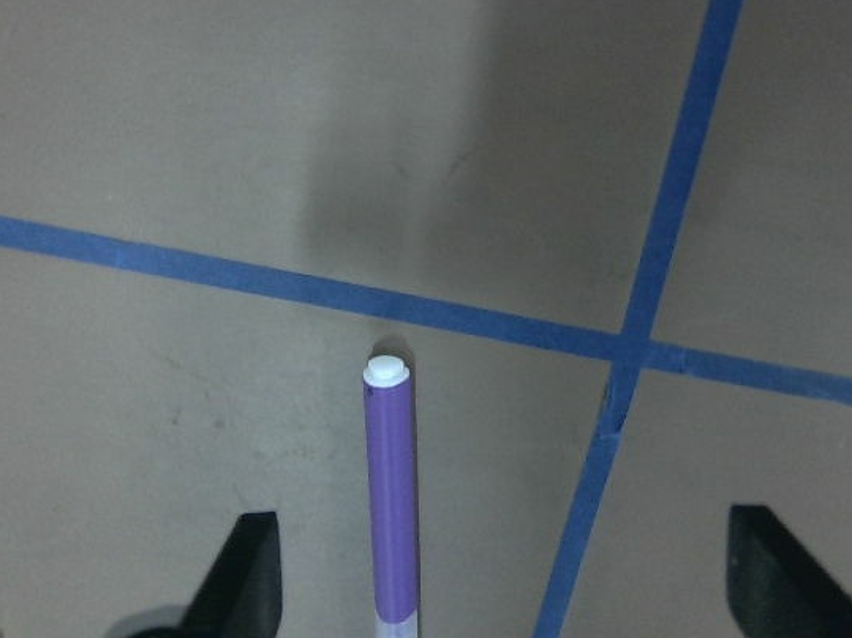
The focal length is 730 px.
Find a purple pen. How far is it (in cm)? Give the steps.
Location: (386, 376)
Edges: (371, 497), (417, 495)
Size in the image = sqrt((417 - 371)^2 + (497 - 495)^2) = 46 px
Real size: about 1.6 cm
Distance = focal length * real size / size in the image = 730 * 1.6 / 46 = 25.4 cm
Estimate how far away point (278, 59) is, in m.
0.220
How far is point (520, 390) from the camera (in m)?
0.252
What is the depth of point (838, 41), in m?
0.221
